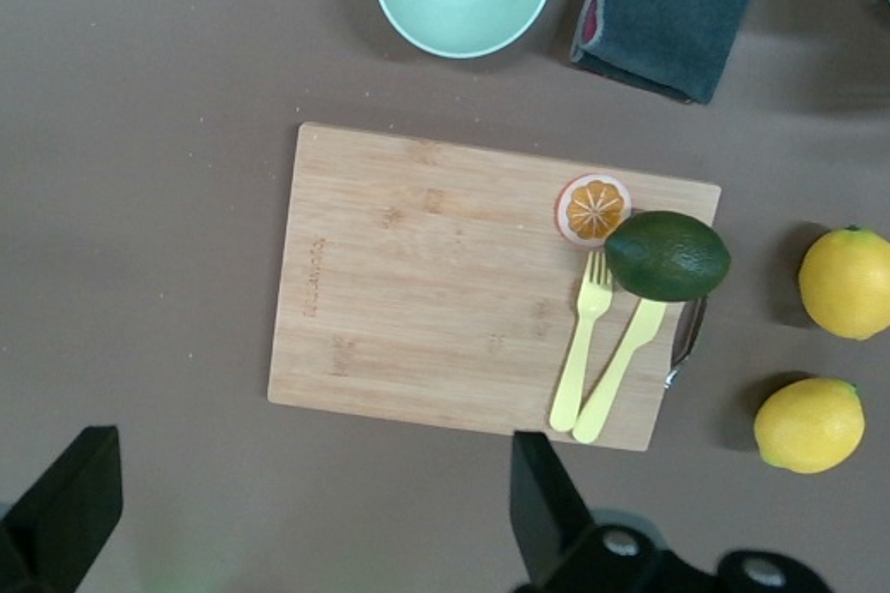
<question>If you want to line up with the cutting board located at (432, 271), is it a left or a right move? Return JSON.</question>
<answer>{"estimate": "right"}</answer>
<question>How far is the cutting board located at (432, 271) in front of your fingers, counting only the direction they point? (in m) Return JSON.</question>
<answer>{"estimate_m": 0.365}</answer>
